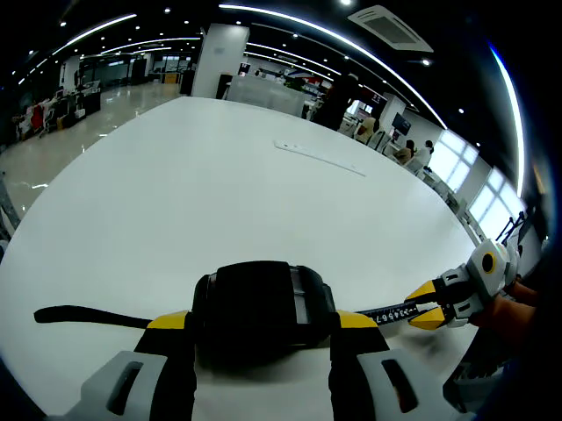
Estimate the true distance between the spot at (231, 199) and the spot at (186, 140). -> 20.5 centimeters
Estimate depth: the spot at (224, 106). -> 60.8 centimeters
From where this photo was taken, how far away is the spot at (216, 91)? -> 378.0 centimeters
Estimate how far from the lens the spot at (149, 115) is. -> 40.9 centimeters
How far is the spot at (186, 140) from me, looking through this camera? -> 32.9 centimeters
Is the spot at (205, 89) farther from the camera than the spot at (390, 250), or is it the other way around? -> the spot at (205, 89)
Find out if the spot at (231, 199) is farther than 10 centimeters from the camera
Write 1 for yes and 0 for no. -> 1
